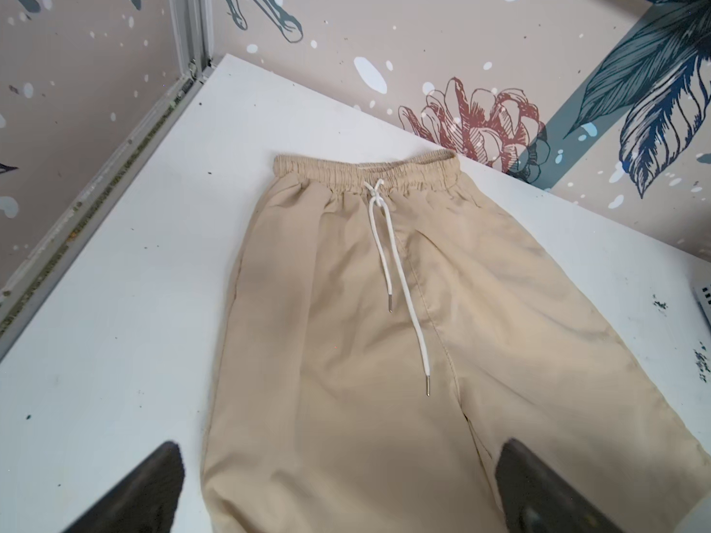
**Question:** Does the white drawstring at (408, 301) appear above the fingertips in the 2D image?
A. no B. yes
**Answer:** B

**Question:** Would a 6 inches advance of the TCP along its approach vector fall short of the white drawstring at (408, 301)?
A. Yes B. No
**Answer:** A

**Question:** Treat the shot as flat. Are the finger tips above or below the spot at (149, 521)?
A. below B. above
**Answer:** B

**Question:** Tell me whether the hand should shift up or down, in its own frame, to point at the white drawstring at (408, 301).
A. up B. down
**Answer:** B

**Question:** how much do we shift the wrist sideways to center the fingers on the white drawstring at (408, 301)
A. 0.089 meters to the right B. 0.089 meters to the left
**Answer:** A

